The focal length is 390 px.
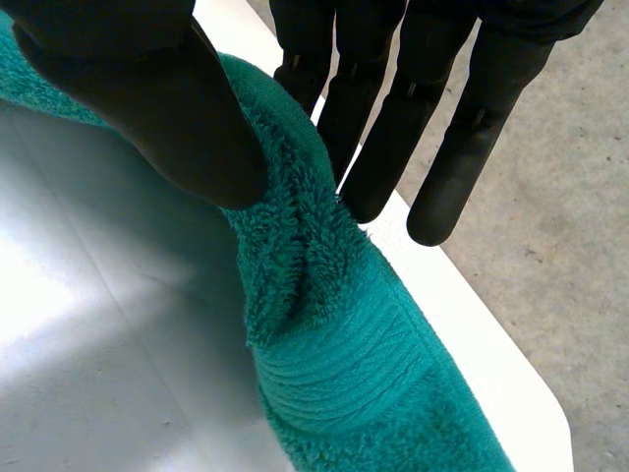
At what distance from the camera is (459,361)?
0.451 meters

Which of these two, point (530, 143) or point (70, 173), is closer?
point (70, 173)

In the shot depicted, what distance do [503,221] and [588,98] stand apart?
200 millimetres

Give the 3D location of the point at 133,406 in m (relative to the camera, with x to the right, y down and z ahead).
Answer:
(-0.088, 0.086, 0.190)

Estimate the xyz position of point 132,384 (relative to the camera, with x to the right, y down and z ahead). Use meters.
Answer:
(-0.091, 0.077, 0.196)

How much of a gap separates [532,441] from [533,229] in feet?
0.964

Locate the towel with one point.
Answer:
[334, 364]

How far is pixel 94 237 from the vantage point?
0.231 meters

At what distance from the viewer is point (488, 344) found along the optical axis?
0.547 m

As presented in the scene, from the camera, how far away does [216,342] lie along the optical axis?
0.803 feet

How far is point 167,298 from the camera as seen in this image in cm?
24.0

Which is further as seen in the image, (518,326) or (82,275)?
(518,326)

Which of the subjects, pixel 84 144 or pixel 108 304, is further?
pixel 84 144

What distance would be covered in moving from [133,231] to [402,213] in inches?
18.12

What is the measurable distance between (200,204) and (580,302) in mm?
570

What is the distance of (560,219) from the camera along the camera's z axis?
566 mm

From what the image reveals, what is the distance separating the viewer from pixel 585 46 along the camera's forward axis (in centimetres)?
51.5

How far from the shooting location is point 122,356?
0.201 metres
